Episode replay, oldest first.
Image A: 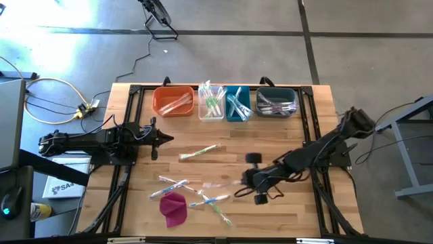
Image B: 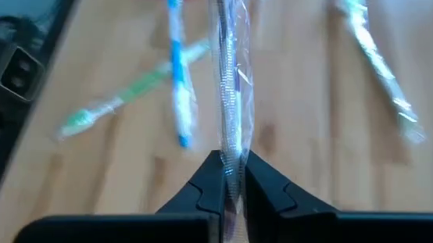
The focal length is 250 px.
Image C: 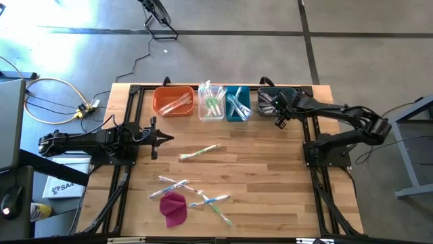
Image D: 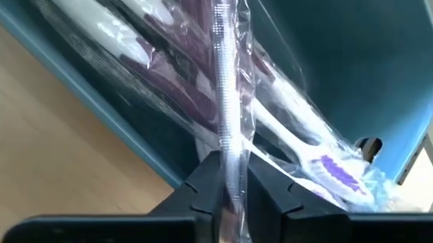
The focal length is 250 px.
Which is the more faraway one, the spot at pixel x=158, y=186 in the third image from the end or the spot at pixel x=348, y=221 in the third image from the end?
Of the spot at pixel x=158, y=186 in the third image from the end and the spot at pixel x=348, y=221 in the third image from the end, the one farther from the camera is the spot at pixel x=158, y=186 in the third image from the end.
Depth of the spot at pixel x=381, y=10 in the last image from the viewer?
Seen from the camera, the spot at pixel x=381, y=10 in the last image lies at a depth of 13.6 centimeters.
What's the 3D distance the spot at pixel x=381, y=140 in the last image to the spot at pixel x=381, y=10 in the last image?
As the crow flies, the spot at pixel x=381, y=140 in the last image to the spot at pixel x=381, y=10 in the last image is 7.0 centimeters.
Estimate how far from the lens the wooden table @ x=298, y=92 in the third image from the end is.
The camera is separated from the wooden table @ x=298, y=92 in the third image from the end by 28.5 centimeters.
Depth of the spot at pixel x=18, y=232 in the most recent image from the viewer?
The depth of the spot at pixel x=18, y=232 in the most recent image is 3.3 centimeters.
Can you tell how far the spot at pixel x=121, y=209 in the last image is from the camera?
The depth of the spot at pixel x=121, y=209 in the last image is 13.5 centimeters.
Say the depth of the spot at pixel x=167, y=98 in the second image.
In camera coordinates, the spot at pixel x=167, y=98 in the second image has a depth of 27.2 centimeters.
